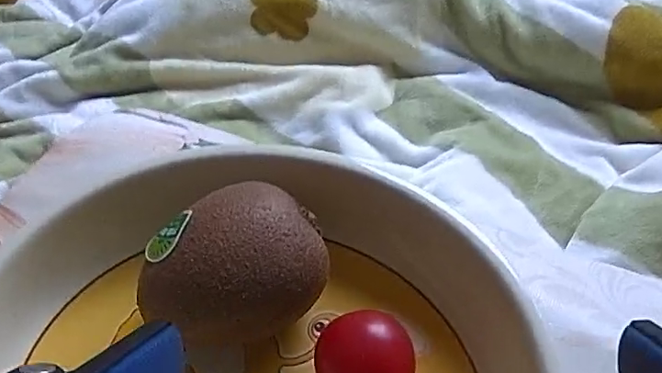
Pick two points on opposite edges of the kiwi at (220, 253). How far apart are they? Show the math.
Physical size ≈ 4.5 cm
Edges: (190, 208), (274, 334)
Apparent size = √((274 − 190)² + (334 − 208)²) = 151 px
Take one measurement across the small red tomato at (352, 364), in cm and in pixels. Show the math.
Physical size ≈ 2.9 cm
Edges: (314, 364), (414, 364)
Apparent size = 414 − 314 = 100 px
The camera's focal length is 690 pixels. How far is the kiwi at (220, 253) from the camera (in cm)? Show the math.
Depth = focal length × physical size ÷ apparent size = 690 × 4.5 ÷ 151 = 20.6 cm
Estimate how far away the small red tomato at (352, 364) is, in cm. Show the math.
Depth = focal length × physical size ÷ apparent size = 690 × 2.9 ÷ 100 = 20.0 cm
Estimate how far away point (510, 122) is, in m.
0.550
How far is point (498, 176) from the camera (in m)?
0.494
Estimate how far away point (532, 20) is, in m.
0.582
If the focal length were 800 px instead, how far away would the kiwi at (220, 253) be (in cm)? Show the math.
Depth = focal length × physical size ÷ apparent size = 800 × 4.5 ÷ 151 = 23.8 cm
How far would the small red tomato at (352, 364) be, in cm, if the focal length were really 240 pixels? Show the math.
Depth = focal length × physical size ÷ apparent size = 240 × 2.9 ÷ 100 = 7.0 cm
